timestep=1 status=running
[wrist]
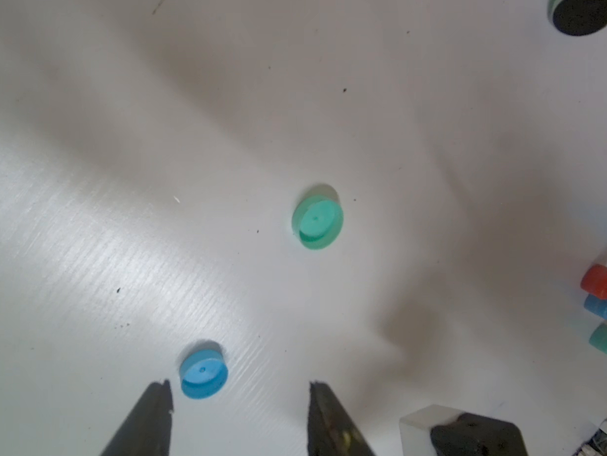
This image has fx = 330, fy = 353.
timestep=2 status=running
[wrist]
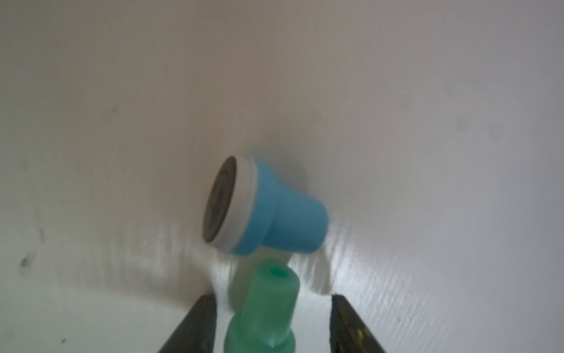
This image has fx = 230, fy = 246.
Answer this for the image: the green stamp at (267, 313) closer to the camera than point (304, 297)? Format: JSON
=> {"value": true}
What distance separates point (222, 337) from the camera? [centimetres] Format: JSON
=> {"value_cm": 10.3}
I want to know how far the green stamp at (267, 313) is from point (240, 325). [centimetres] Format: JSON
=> {"value_cm": 1.2}
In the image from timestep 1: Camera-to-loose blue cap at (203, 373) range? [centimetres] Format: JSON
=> {"value_cm": 18.0}
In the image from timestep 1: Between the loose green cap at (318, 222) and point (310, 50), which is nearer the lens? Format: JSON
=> {"value": "point (310, 50)"}
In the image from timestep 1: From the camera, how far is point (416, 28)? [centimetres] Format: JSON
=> {"value_cm": 16.6}
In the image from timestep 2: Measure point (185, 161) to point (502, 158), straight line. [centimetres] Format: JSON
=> {"value_cm": 11.4}
